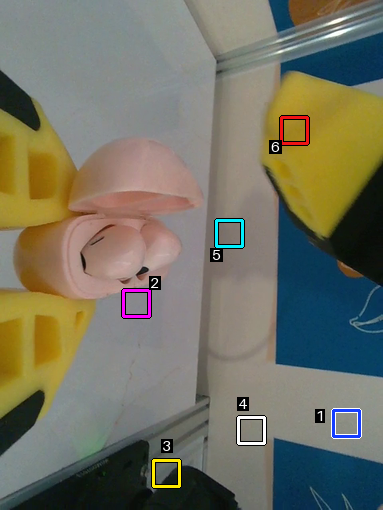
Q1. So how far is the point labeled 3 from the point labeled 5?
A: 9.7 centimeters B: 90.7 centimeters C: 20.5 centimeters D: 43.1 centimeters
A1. D

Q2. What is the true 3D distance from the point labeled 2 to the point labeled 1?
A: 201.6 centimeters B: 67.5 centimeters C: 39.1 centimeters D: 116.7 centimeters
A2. C

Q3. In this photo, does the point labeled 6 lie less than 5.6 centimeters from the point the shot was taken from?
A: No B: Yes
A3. A

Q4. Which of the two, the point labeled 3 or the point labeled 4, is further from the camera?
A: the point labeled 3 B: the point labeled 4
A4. B

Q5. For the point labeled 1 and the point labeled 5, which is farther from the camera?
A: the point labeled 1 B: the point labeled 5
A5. B

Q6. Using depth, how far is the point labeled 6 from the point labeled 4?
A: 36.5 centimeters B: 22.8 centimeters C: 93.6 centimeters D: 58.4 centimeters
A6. D

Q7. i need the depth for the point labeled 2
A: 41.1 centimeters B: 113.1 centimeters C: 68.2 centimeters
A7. A

